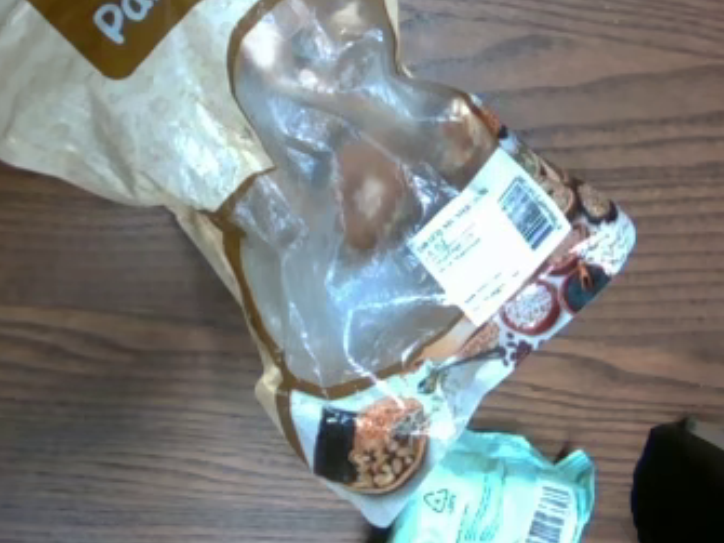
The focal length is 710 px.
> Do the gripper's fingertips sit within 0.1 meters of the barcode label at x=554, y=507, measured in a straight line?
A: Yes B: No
B: No
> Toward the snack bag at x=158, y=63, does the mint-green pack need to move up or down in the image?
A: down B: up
B: up
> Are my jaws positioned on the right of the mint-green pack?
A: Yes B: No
B: No
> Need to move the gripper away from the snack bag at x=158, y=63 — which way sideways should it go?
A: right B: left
A: right
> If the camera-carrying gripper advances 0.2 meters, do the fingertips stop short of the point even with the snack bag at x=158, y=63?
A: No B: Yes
A: No
